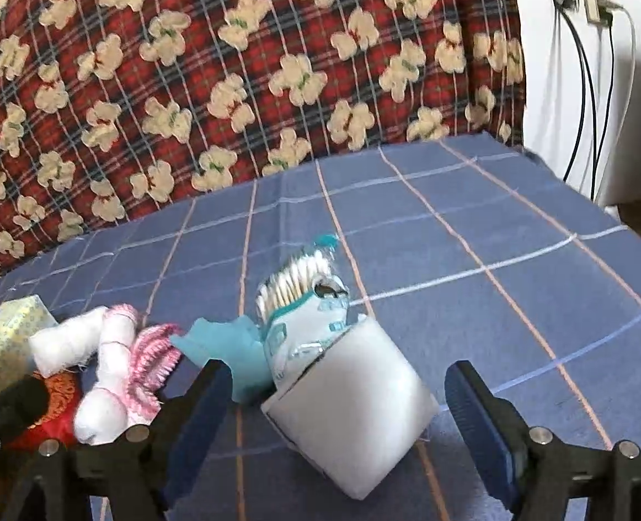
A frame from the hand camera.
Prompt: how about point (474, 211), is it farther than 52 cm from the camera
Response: no

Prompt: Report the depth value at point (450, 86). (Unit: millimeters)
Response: 426 mm

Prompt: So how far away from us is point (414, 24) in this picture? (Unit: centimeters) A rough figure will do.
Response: 37 cm

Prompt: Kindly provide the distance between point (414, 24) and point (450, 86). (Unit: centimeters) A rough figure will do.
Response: 11 cm

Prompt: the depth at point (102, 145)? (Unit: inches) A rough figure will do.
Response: 15 in

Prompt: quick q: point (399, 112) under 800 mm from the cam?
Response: yes

